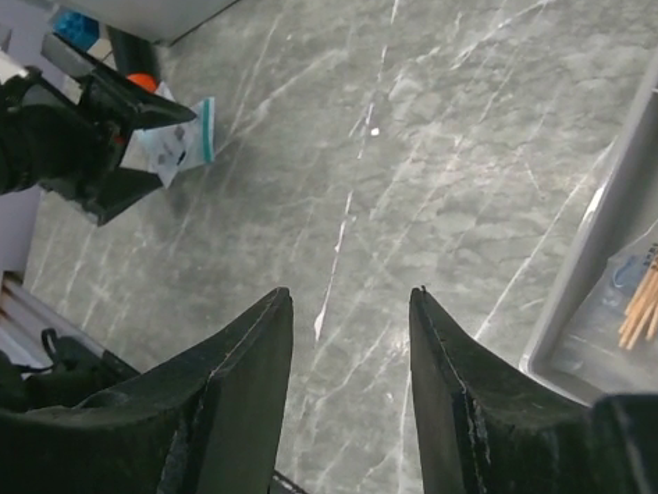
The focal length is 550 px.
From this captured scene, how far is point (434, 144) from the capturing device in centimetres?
34.1

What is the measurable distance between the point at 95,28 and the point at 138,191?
23.5cm

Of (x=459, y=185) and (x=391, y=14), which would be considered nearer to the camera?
(x=459, y=185)

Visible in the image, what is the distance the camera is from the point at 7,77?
40.9 centimetres

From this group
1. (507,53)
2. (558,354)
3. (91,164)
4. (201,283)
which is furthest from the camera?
(201,283)

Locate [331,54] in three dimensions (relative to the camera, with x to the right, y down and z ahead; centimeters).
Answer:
(0.2, -14.4, 40.6)

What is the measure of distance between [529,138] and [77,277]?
528 mm

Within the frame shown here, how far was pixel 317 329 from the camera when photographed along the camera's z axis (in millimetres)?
393

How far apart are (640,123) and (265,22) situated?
327mm

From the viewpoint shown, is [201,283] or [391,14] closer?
[391,14]

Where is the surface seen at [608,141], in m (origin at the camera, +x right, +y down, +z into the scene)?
(0.145, -0.055, 0.271)

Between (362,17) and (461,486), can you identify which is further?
(362,17)

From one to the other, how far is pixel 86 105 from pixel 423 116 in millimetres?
256

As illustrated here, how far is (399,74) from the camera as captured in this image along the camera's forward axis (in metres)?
0.363

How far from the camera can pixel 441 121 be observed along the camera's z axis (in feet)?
1.113

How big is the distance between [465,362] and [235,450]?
0.131 ft

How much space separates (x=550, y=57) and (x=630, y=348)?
0.163m

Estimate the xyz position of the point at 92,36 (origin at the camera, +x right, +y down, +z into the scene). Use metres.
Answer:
(-0.260, -0.232, 0.612)

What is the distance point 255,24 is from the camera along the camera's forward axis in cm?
46.8

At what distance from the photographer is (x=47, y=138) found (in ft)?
1.304

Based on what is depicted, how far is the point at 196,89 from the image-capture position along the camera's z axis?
20.33 inches

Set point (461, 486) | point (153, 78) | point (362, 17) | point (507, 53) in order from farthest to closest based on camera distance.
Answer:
point (153, 78) > point (362, 17) > point (507, 53) > point (461, 486)

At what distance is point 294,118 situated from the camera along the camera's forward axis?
1.400 ft
